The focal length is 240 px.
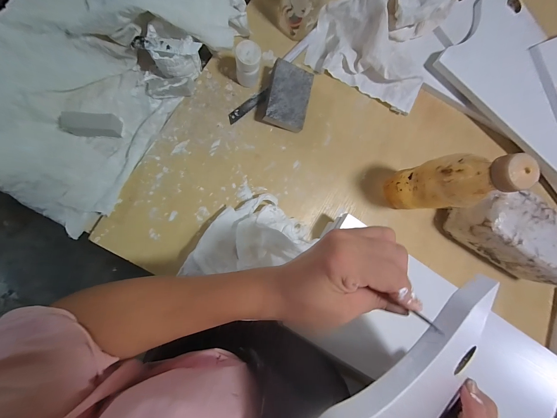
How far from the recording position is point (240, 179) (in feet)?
1.323

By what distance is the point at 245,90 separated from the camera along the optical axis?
41.0 centimetres

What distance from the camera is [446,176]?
0.998 feet

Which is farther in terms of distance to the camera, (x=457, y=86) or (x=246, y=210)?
(x=457, y=86)

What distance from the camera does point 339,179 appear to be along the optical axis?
1.409 feet

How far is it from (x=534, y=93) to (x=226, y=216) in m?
0.647

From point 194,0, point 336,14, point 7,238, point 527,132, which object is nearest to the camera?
point 194,0

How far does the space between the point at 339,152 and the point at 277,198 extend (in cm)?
14.5

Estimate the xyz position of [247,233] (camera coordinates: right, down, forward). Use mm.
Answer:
(-46, 37, 358)

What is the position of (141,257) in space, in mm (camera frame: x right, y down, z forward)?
(-210, 74, 368)

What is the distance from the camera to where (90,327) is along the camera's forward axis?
221 millimetres

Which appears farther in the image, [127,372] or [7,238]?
[7,238]

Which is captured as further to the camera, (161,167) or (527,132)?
(527,132)

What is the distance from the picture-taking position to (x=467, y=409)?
25.8 cm

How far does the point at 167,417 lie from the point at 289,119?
0.380 meters

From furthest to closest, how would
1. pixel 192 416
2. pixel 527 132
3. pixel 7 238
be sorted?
pixel 7 238
pixel 527 132
pixel 192 416

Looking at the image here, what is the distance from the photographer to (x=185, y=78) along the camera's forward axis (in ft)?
1.244

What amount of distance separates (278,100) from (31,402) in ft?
1.338

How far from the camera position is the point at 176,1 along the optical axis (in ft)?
1.080

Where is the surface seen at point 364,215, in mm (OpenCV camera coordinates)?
(158, 12, 438)

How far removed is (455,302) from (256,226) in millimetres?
252

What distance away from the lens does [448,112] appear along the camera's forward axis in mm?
474

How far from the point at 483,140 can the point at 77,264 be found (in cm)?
136.2
